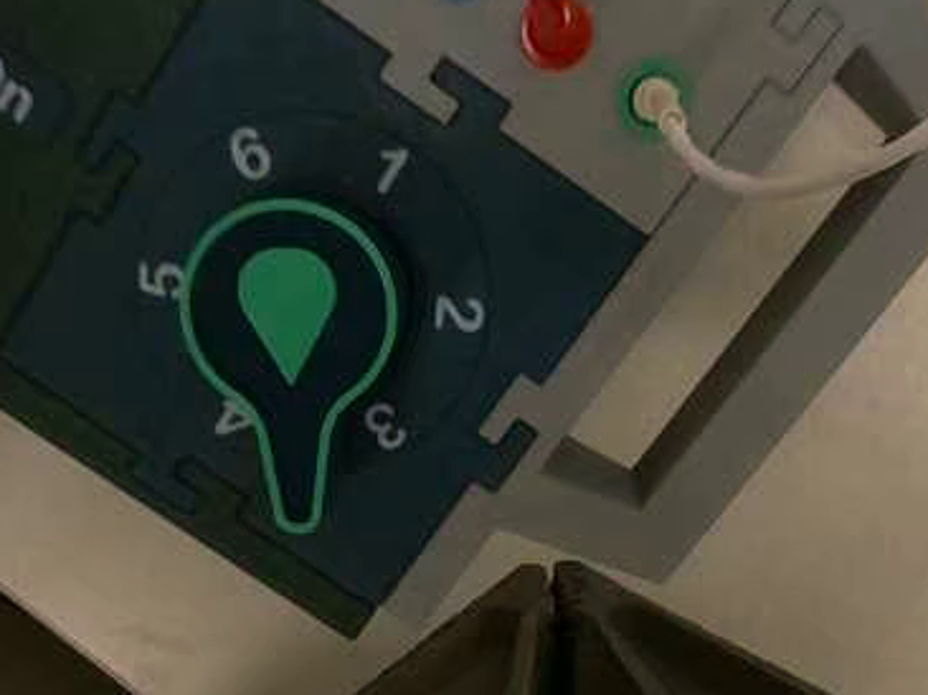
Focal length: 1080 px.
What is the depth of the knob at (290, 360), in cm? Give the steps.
Actual span: about 3.8 cm
Edge pixels: (224, 395), (400, 305)
Span in pixels = sqrt((400 - 224)^2 + (395 - 305)^2) = 198 px
Distance = focal length * actual span / span in pixels = 1080 * 3.8 / 198 = 20.7 cm
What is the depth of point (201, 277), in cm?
20.2
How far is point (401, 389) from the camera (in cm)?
22.6
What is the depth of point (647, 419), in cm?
30.2
